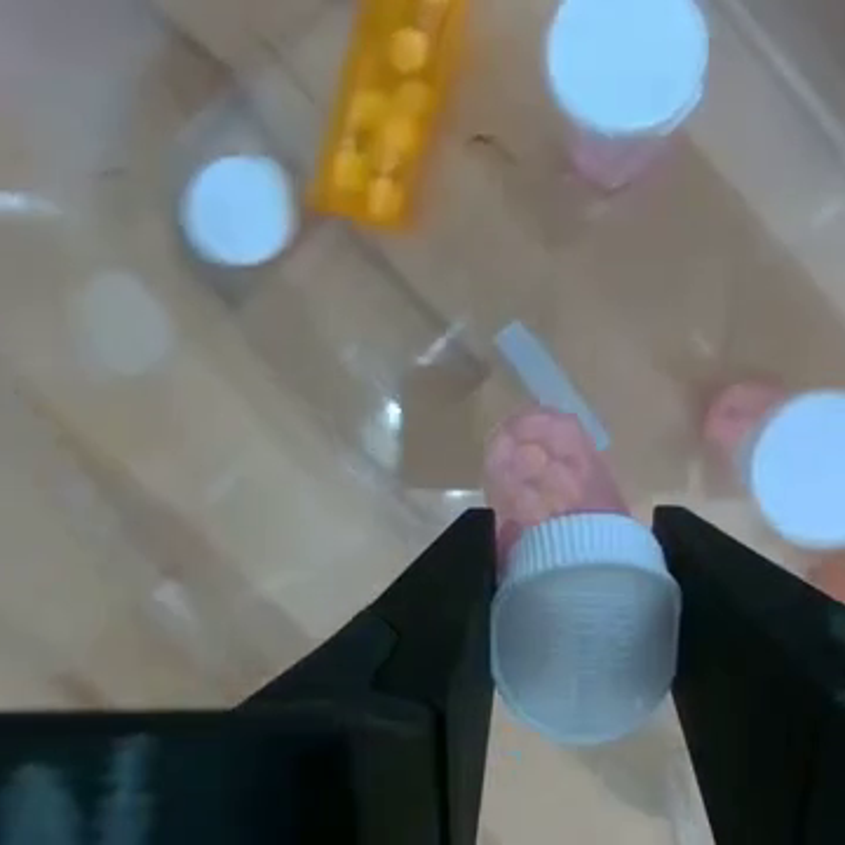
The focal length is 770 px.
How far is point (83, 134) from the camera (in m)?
0.198
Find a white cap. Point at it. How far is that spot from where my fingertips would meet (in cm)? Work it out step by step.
Where the fingertips would meet: pixel (593, 554), depth ~ 10.9 cm
White cap: pixel (585, 609), depth ~ 8.5 cm
Ahead = object depth - fingertip depth = 8.5 - 10.9 = -2.4 cm
Right of the fingertips ~ -0.3 cm
Down from the fingertips ~ 0.2 cm
Total distance = sqrt(ahead**2 + right**2 + down**2) = sqrt((-2.4)**2 + (-0.3)**2 + 0.2**2) = 2.4 cm
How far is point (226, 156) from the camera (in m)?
0.194
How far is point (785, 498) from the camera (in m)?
0.126
